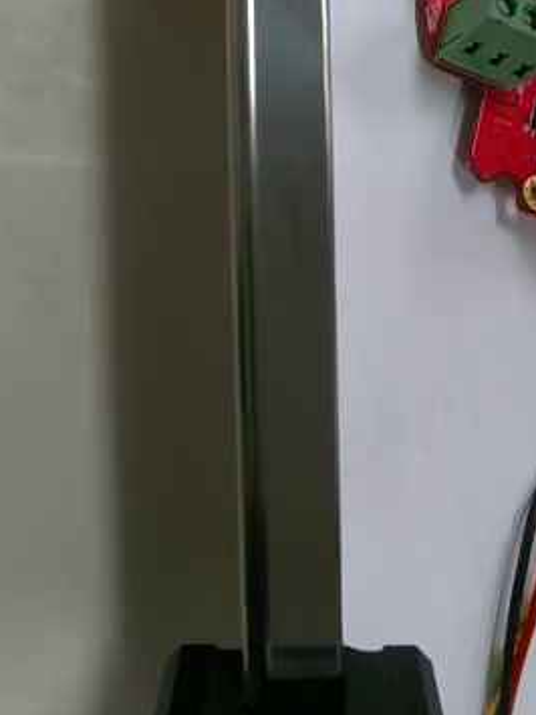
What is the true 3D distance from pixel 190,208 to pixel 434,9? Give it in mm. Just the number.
58
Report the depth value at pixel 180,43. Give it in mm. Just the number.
115
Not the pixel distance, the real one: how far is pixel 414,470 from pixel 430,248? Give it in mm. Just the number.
41
